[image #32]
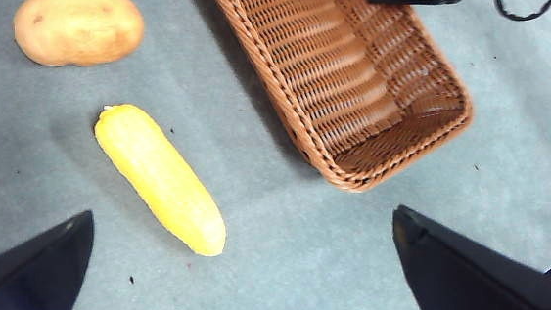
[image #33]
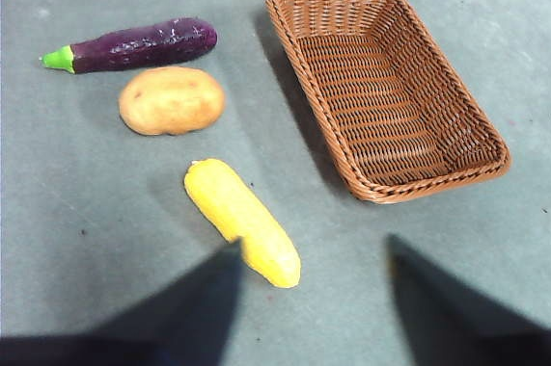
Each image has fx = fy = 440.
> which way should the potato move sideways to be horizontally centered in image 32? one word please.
right
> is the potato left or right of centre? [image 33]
left
